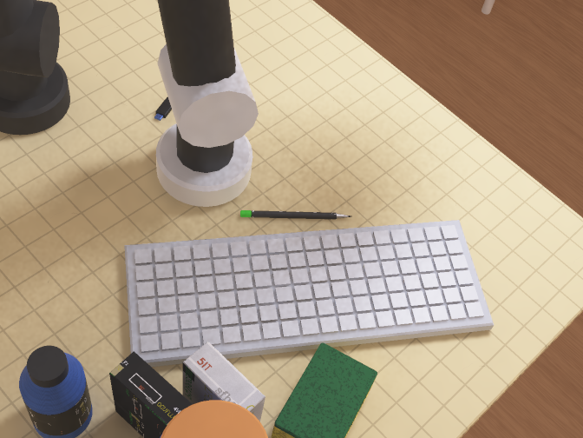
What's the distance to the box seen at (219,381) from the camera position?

26.9 in

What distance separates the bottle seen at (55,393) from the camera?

25.7 in

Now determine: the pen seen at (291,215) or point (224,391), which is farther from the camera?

the pen seen at (291,215)

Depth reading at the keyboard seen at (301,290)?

31.9 in

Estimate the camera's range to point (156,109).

37.3 in

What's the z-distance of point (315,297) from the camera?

31.8 in

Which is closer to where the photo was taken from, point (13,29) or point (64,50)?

point (13,29)

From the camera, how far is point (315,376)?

29.0 in

